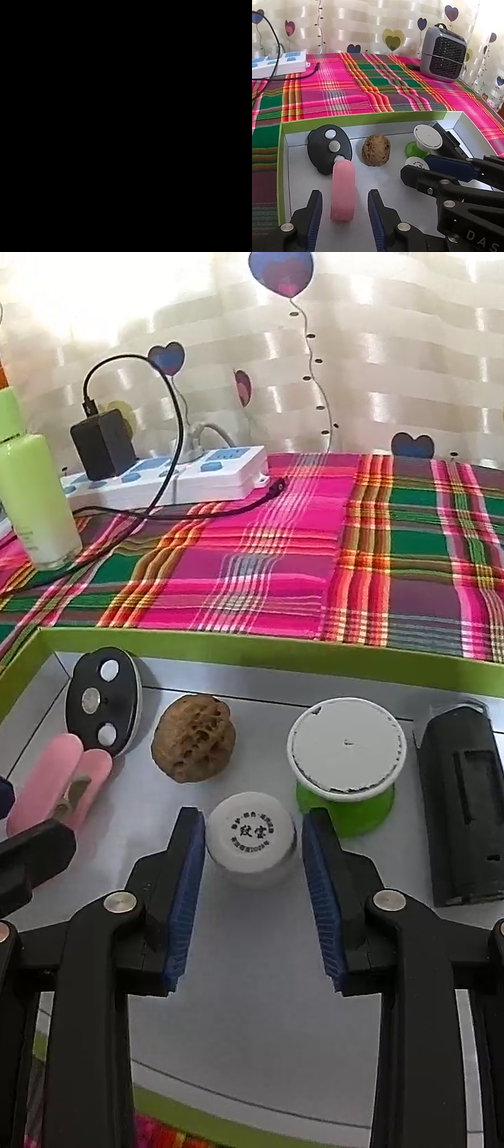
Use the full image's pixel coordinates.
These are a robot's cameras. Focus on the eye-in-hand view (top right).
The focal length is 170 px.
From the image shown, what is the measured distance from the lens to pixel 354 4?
37.4cm

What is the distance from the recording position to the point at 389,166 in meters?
0.17

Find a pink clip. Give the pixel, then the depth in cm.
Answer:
[342, 190], 11.6 cm

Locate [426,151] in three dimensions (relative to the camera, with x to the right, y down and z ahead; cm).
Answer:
(5.2, 2.5, 17.3)

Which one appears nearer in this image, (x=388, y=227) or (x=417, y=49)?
(x=388, y=227)

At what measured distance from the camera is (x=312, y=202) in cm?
8.9

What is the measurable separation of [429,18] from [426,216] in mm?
568

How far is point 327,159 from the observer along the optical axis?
143 millimetres

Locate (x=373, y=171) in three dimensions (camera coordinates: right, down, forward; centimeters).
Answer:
(-0.4, 4.4, 16.2)

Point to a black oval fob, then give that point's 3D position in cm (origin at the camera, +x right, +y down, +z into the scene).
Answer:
(329,148), at (-4.2, 2.0, 14.3)

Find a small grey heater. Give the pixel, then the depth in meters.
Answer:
(444, 55), 0.357 meters

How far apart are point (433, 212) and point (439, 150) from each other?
0.259ft

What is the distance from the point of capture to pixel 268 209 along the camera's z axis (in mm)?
108

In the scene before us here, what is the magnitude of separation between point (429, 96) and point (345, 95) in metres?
0.17

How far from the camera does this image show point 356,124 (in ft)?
0.57

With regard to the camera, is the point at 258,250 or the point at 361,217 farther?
the point at 361,217

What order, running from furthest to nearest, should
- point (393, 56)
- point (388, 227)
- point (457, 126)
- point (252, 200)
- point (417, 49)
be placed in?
point (417, 49) > point (393, 56) > point (457, 126) > point (252, 200) > point (388, 227)

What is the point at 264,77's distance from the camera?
26.5cm

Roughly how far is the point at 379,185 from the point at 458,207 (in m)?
0.09

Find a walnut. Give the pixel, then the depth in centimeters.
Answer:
(376, 149), 15.2 centimeters

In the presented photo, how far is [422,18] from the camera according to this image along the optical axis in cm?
45.8
